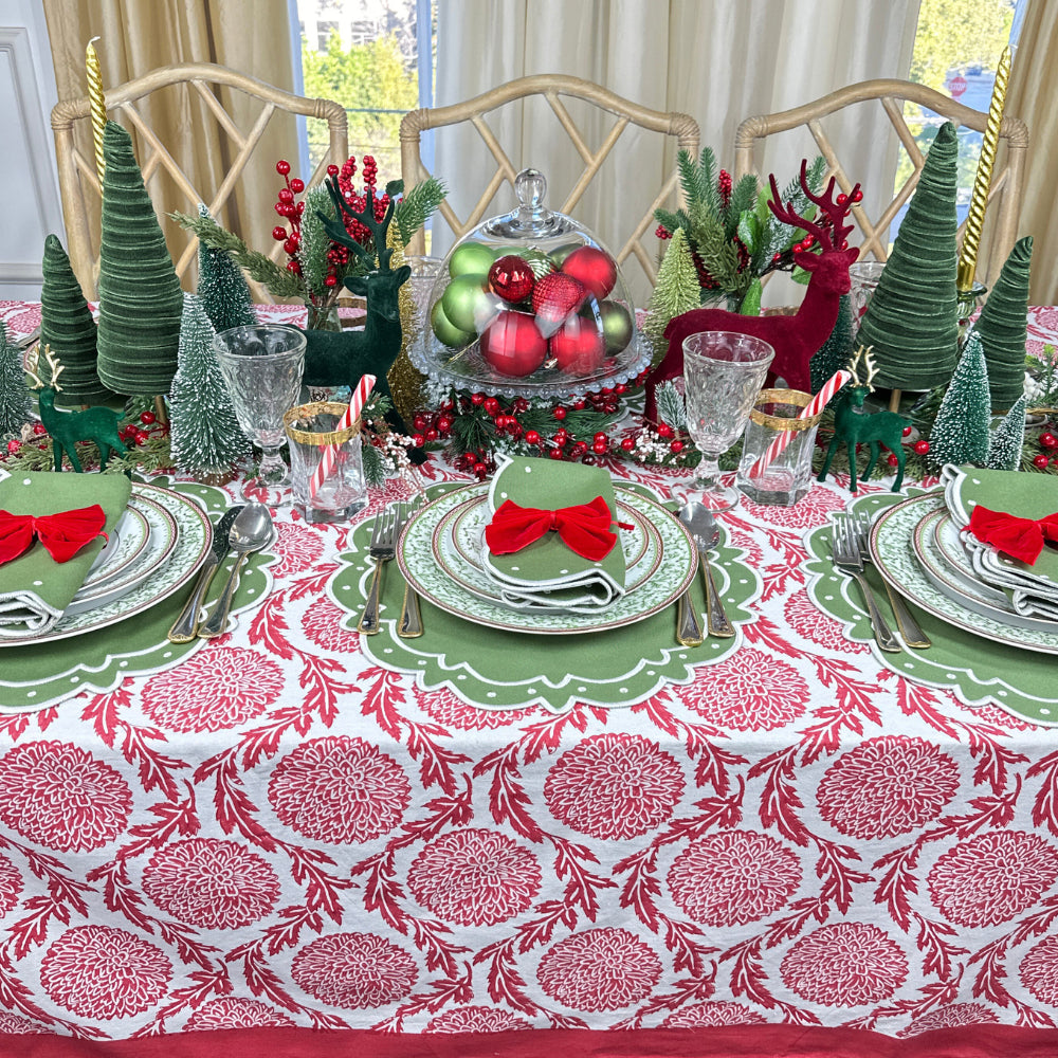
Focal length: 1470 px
Judging from the image, how far is the gold taper candle seen at (983, 177) from the green christmas ornament seen at (133, 280)? (in metres) Just the number. 0.93
Judging from the image, how far is the stemmed glass goblet seen at (719, 401) from the green rimmed dinner plate seen at (484, 603)? (in metres) Just the number. 0.34
Judging from the image, how far is the glass cloche dome seen at (530, 307) from the green scalloped placemat seen at (540, 657)? (in metres) Just the number. 0.46
Judging from the image, how far is the surface at (609, 374) from the surface at (31, 872)? (in metres) Just the number. 0.79
Judging from the image, how far is the surface at (712, 821) from the surface at (843, 748)? (in metres) Just the number. 0.13
Work out how far the green rimmed dinner plate seen at (484, 603) is from the camera's viewpoint. (in metres) Just the number. 1.32
The gold taper candle seen at (983, 177) is how far from the camera? (in metres) Just the number. 1.63
